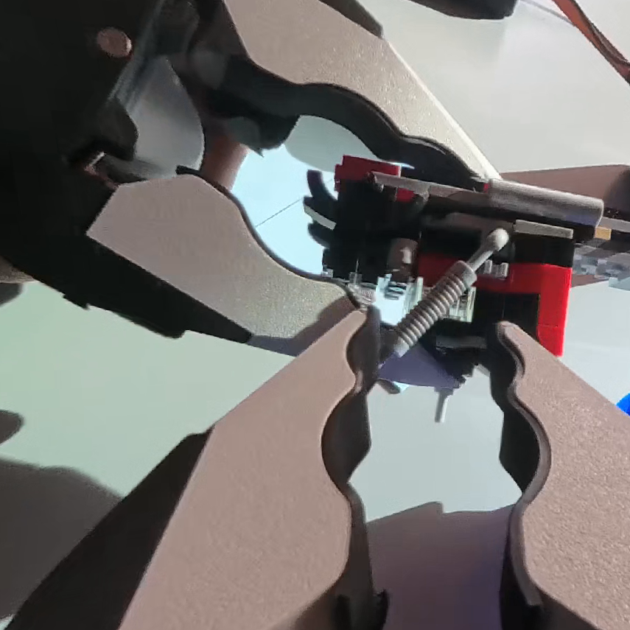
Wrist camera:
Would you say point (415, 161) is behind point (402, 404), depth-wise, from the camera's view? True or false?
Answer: false
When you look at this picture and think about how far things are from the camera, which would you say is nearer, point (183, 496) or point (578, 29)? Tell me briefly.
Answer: Point (183, 496), by the look of it.
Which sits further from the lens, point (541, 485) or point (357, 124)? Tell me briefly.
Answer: Point (357, 124) is more distant.
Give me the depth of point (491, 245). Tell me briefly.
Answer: Maybe 15.0 centimeters.
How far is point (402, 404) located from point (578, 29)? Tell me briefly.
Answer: Straight line: 36.0 centimeters.
